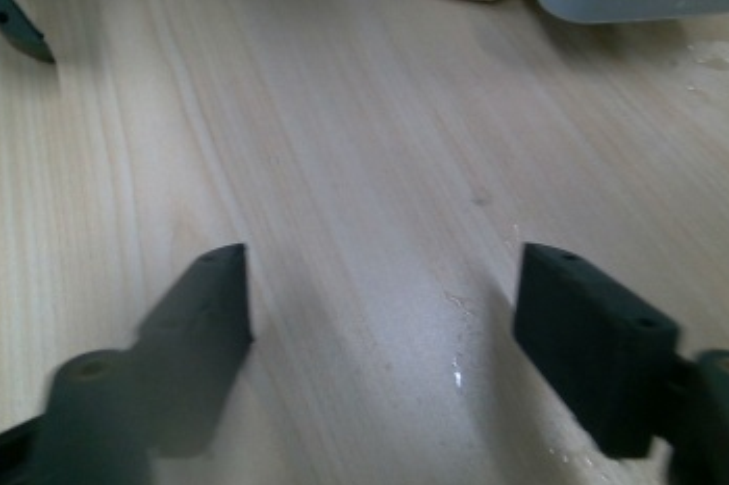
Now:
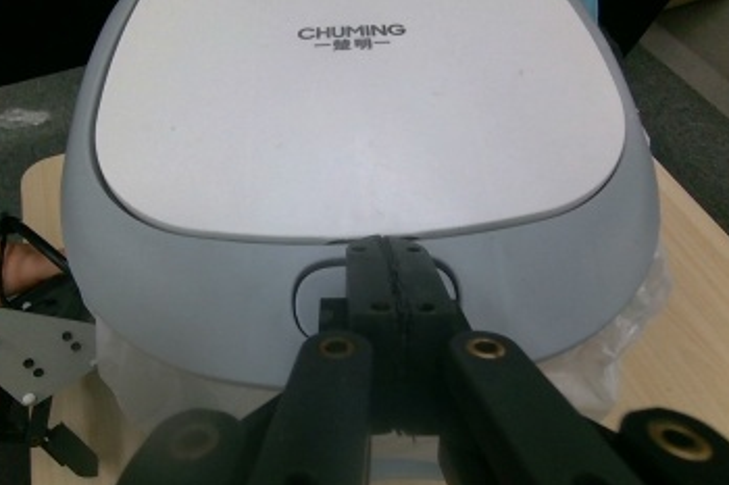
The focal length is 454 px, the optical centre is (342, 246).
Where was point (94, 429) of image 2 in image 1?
[49, 22]
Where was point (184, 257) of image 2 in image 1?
out of view
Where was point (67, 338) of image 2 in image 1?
out of view
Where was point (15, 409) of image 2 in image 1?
out of view
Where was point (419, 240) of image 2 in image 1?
out of view
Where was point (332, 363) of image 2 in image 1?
on the gripper
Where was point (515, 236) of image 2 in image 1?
out of view
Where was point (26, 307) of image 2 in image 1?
out of view
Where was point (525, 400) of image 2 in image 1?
on the gripper
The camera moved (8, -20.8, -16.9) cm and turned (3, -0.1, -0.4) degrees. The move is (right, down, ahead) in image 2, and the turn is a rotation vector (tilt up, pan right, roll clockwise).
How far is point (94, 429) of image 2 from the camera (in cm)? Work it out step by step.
Match in image 1: (49, 22)
Lens distortion: small
Without the rotation = (49, 22) rotated by (-3, 0.1, 0.4) degrees = (59, 49)
Disparity in y = 49 - 429 = -380 px
Pixels from centre = 49 - 246 = -197 px
Depth = (focal length * move down - pixels from centre * move ahead) / disparity = (454 * (-20.8) - (-197) * (-16.9)) / (-380) = (-9443.2 - 3329.3) / (-380) = -12772.5 / (-380) = 33.6 cm
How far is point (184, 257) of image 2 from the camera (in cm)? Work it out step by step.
Match in image 1: out of view, so can't triangulate
Depth by eye: about 11.8 cm
